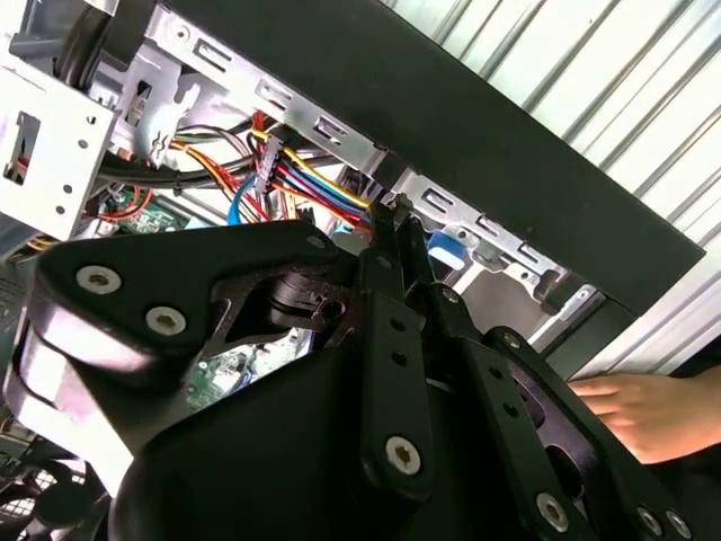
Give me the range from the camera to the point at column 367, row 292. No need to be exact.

4 inches

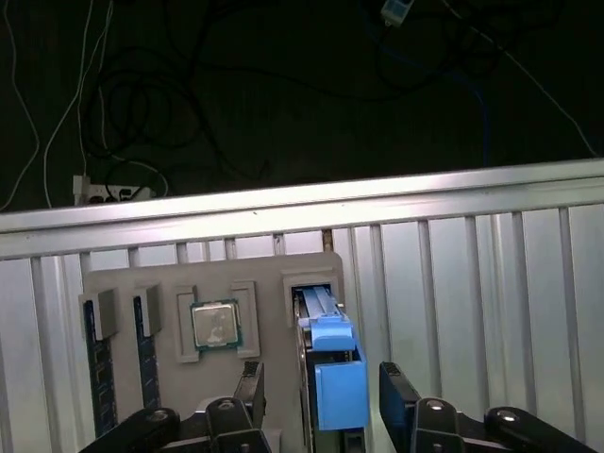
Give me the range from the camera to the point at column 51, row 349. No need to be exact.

12 inches

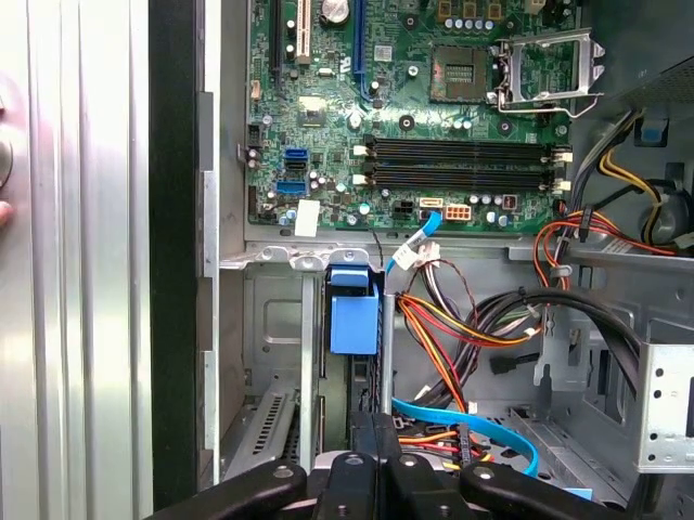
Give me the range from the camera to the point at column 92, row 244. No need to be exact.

14 inches

